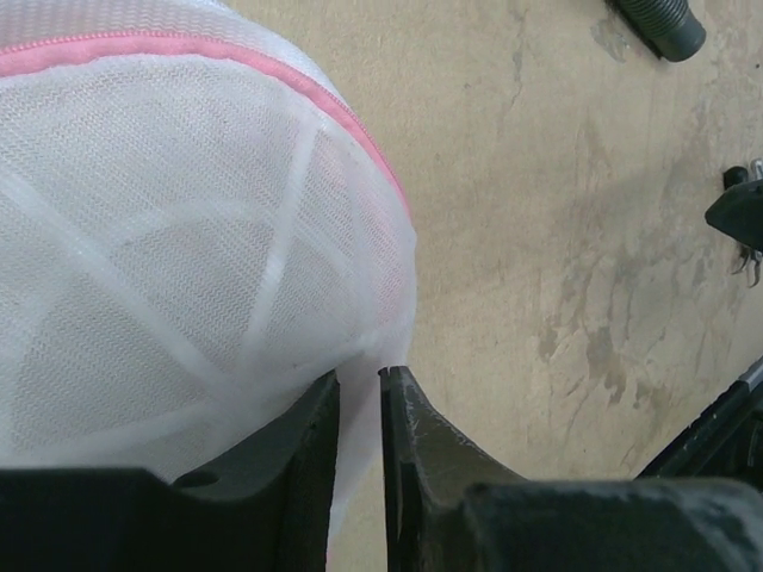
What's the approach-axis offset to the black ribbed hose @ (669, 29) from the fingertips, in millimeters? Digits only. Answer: 212
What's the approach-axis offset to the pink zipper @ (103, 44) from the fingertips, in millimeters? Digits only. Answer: 25
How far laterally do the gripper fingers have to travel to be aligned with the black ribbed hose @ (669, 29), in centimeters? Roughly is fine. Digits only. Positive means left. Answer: -16
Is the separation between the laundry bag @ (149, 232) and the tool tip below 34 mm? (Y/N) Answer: N
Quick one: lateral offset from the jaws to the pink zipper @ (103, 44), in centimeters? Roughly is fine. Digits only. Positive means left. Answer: 5
